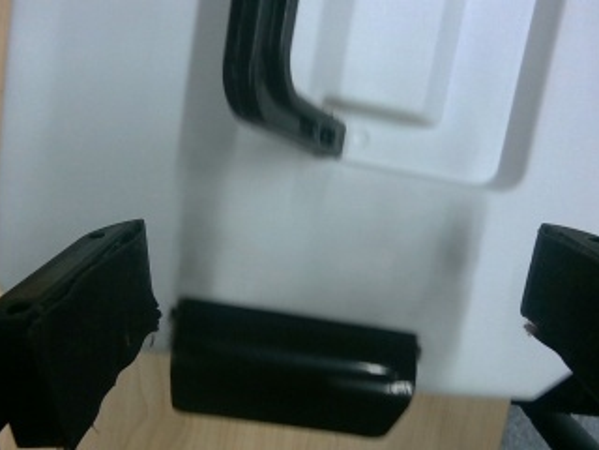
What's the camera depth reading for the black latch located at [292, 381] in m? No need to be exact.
0.12 m
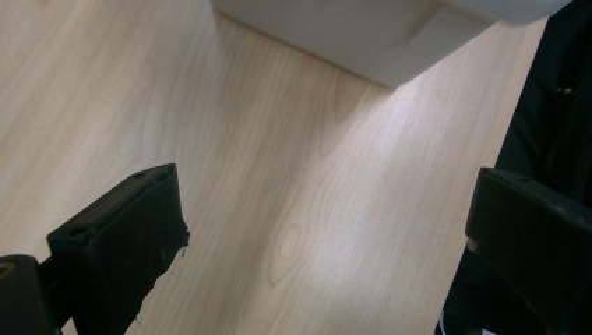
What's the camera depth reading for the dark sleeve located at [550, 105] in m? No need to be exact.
0.27 m
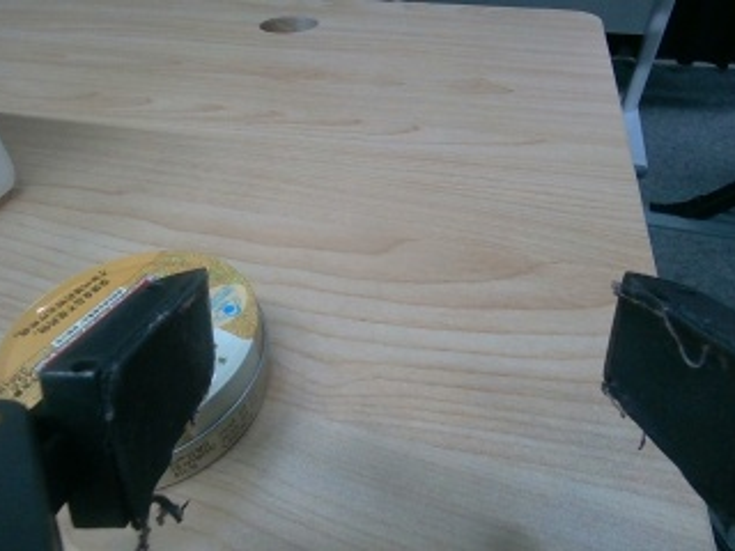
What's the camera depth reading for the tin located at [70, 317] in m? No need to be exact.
0.14 m
